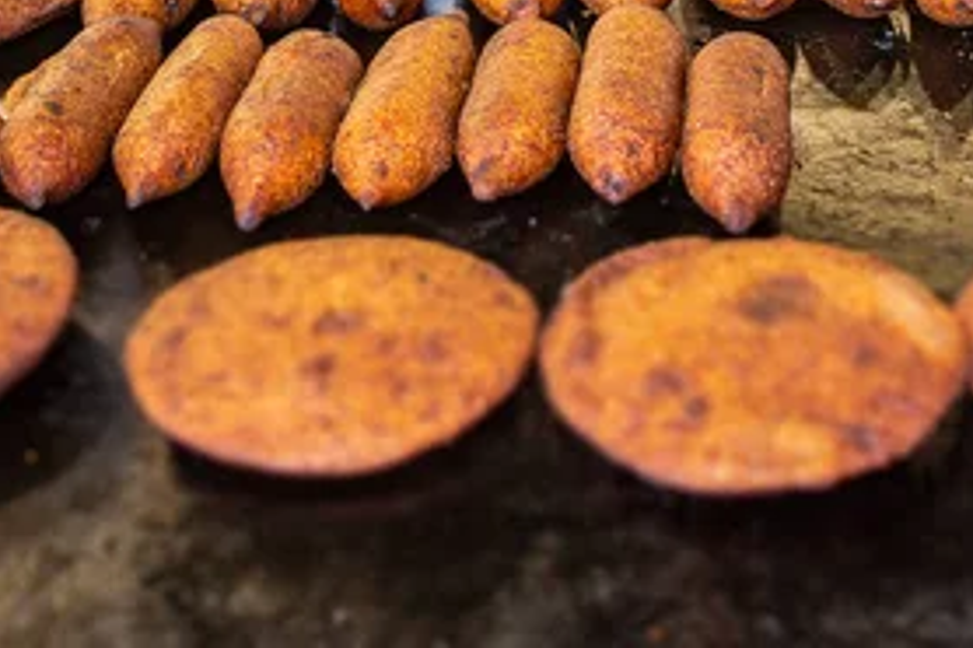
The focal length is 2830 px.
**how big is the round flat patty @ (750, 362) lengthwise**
around 11.0 cm

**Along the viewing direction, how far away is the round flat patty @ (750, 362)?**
Close to 73.3 cm.

